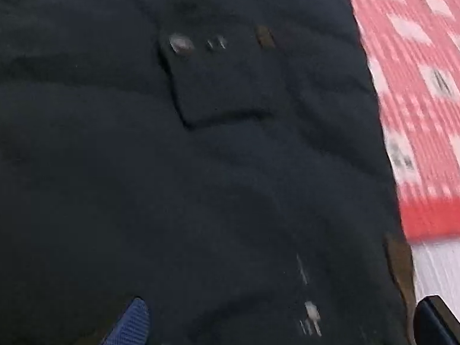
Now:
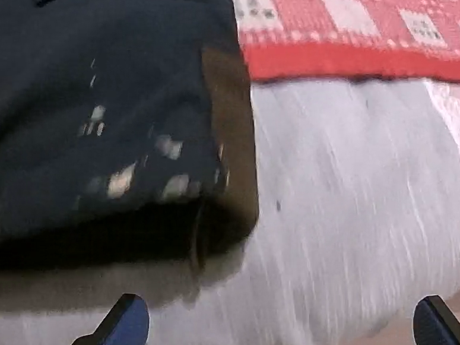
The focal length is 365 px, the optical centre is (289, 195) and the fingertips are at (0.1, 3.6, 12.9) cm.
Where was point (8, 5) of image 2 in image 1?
[150, 115]
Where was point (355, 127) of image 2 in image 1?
out of view
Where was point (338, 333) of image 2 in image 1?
out of view
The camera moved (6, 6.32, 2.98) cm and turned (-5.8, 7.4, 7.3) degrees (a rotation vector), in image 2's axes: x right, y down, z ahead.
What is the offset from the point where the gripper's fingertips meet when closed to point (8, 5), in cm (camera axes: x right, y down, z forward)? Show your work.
Same point in image 1: (150, 115)
Lens distortion: too large to triangulate
Estimated depth ≈ 14.3 cm
Right of the camera ≈ -16.5 cm
Down from the camera ≈ -11.2 cm
Offset = (right, down, depth) − fingertips = (-16.5, -11.2, 14.3) − (0.1, 3.6, 12.9) = (-16.6, -14.8, 1.4) cm
Between the fingers? no
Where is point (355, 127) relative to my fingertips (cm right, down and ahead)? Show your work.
Same point in image 1: out of view, so can't triangulate
Estimated depth ≈ 20.2 cm
Right of the camera = (x − centre x) × depth / focal length = (355 − 289) × 20.2 / 365 = 3.7 cm
Down from the camera = (y − centre y) × depth / focal length = (127 − 195) × 20.2 / 365 = -3.8 cm
Offset = (right, down, depth) − fingertips = (3.7, -3.8, 20.2) − (0.1, 3.6, 12.9) = (3.6, -7.4, 7.3) cm
Between the fingers? no
